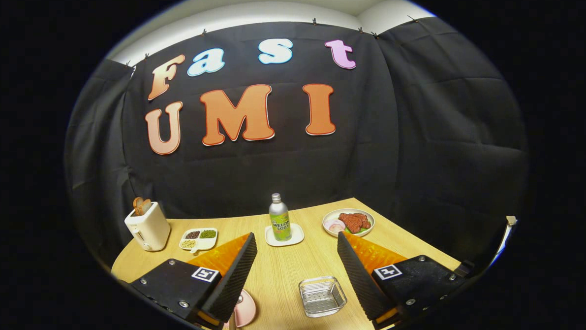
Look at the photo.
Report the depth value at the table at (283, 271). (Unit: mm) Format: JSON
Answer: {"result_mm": 349}
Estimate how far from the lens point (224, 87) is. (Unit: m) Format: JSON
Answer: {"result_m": 0.664}
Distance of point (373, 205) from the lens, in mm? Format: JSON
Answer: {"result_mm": 868}
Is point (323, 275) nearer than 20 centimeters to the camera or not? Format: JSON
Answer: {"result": false}
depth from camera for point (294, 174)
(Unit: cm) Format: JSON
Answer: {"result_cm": 79.9}
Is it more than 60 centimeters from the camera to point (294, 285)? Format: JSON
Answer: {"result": false}
